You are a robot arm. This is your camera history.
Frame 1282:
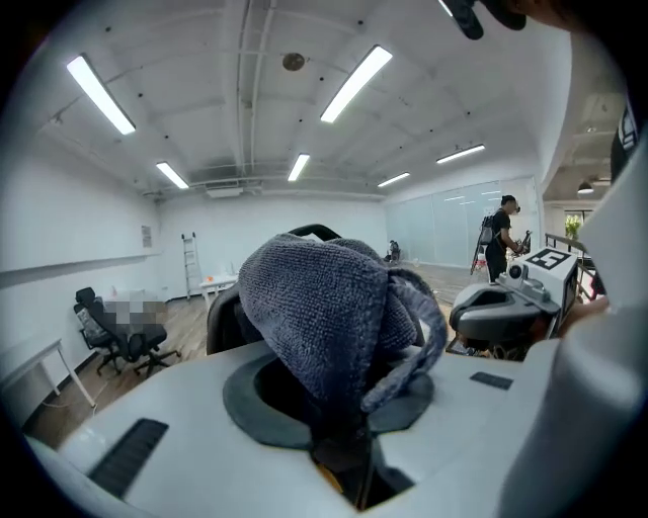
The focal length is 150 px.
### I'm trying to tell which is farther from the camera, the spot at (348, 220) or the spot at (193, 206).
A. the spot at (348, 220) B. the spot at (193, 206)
A.

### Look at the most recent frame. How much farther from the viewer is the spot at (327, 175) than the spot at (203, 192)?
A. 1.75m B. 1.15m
B.

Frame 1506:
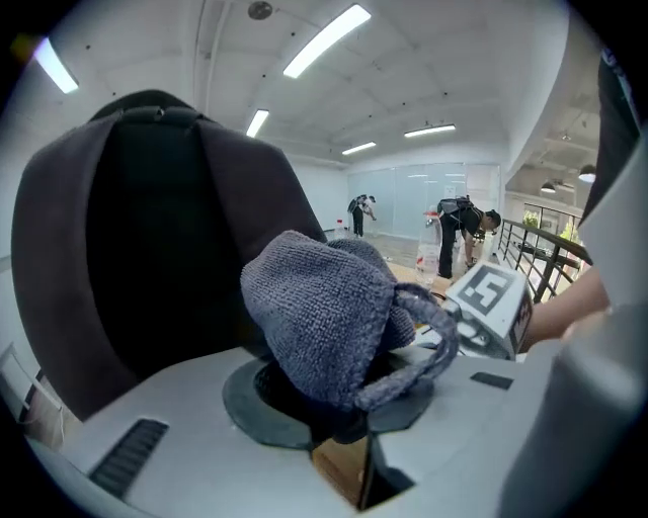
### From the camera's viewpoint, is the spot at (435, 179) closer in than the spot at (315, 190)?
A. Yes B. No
A.

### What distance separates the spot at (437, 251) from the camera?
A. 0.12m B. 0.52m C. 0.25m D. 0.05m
B.

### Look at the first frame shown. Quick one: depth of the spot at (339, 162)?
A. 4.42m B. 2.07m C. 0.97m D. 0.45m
A.

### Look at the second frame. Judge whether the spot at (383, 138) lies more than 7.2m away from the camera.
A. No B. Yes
A.

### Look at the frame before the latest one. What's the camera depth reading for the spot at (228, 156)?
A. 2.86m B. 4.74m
A.

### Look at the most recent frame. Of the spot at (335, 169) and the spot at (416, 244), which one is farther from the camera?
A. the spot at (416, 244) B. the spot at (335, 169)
B.

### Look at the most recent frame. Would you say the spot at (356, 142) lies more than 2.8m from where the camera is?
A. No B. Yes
B.

